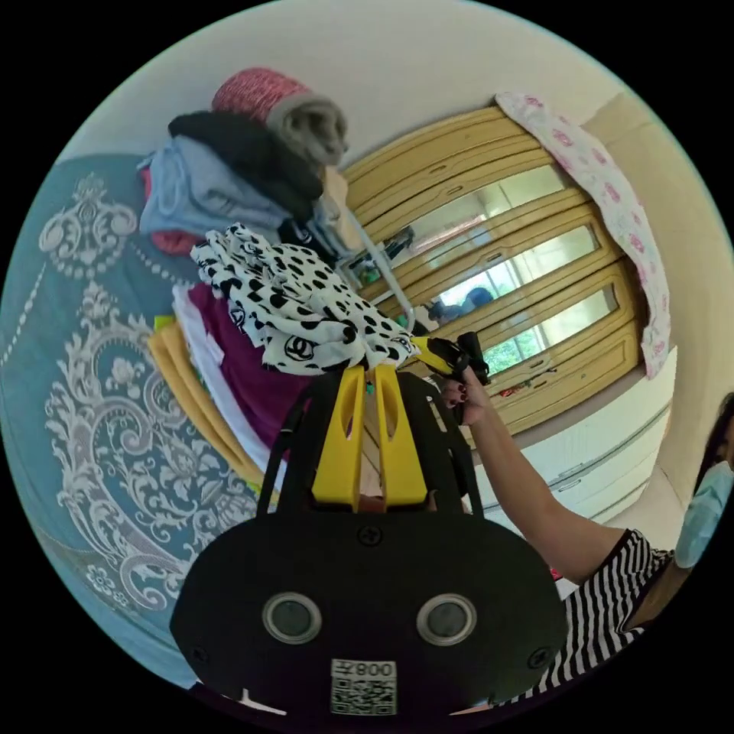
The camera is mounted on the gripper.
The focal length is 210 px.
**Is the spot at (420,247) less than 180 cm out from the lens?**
yes

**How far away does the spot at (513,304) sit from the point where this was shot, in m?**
1.084 m

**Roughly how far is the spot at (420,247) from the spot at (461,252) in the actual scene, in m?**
0.237 m

